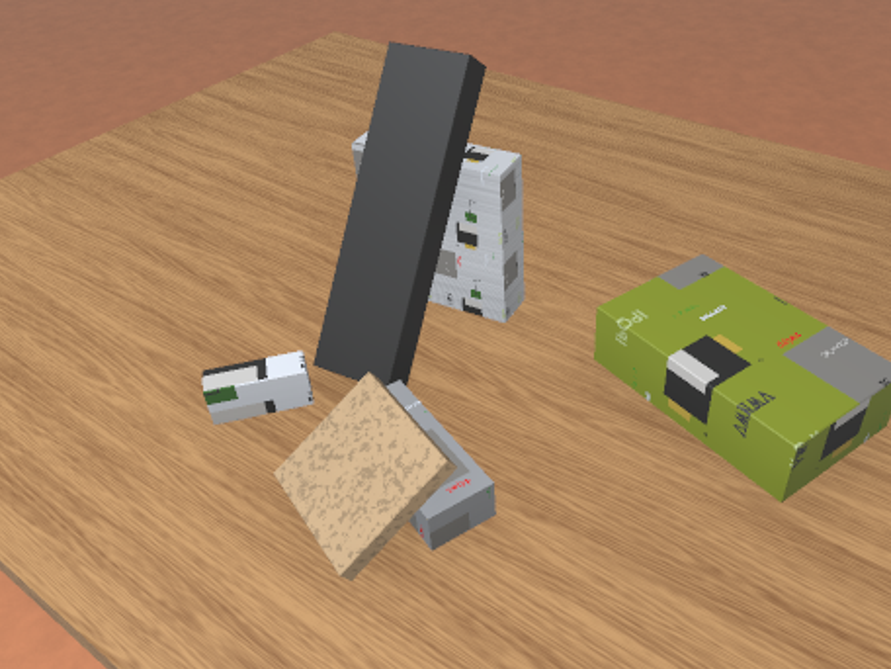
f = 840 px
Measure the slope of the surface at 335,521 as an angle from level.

roughly 31 deg

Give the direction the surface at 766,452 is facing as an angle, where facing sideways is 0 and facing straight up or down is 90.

roughly 0 deg

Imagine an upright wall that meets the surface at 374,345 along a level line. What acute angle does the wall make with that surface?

roughly 37 deg

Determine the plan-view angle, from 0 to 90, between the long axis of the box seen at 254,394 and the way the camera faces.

roughly 81 deg

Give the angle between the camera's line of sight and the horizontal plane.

roughly 39 deg

